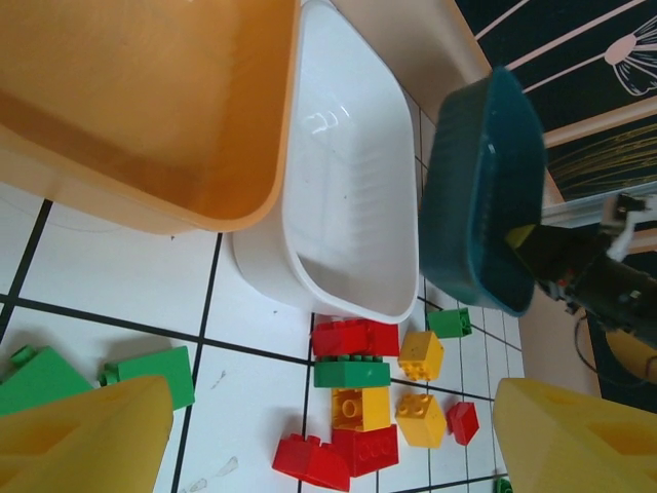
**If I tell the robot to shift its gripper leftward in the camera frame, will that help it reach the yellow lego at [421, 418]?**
No

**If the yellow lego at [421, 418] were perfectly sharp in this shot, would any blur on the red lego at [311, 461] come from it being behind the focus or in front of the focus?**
In front of the focus

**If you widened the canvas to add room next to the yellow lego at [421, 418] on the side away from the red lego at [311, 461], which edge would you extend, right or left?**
Right

